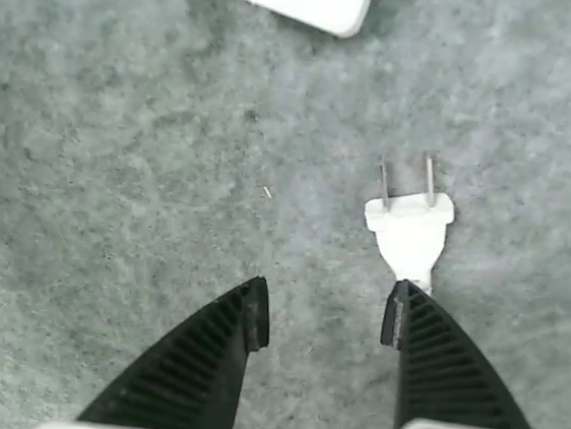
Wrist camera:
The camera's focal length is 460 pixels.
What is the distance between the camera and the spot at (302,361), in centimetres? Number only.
17.8
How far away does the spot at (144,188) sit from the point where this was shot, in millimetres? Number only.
158
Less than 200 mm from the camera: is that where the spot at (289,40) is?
yes
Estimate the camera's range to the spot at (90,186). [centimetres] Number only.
16.2
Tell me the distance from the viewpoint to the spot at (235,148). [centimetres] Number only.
14.6
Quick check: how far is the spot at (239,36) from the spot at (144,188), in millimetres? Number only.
61
